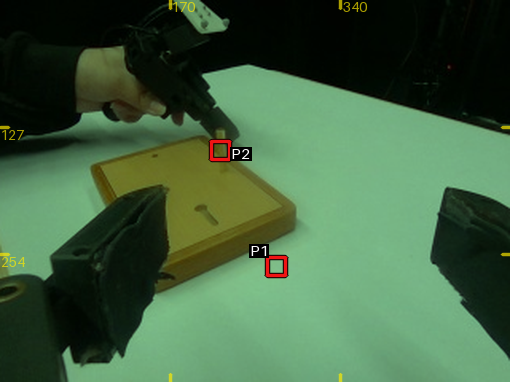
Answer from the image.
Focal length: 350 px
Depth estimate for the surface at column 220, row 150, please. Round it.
13 in

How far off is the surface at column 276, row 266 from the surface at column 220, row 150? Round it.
5 in

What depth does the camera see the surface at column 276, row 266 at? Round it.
10 in

